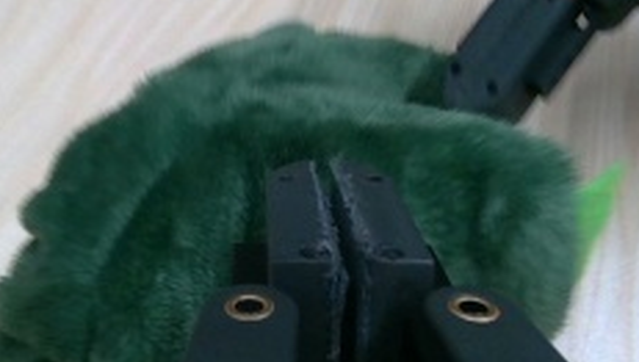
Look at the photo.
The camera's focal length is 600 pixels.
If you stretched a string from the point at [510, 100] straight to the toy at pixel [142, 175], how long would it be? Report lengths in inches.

3.8 inches.

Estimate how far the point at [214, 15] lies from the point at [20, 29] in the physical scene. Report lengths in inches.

3.6 inches.

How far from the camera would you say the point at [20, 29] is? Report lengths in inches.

10.7 inches.

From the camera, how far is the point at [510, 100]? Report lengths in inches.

6.3 inches.

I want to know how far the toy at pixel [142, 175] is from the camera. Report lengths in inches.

5.6 inches.

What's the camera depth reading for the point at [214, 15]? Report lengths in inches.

11.3 inches.

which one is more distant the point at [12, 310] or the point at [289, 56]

The point at [289, 56].

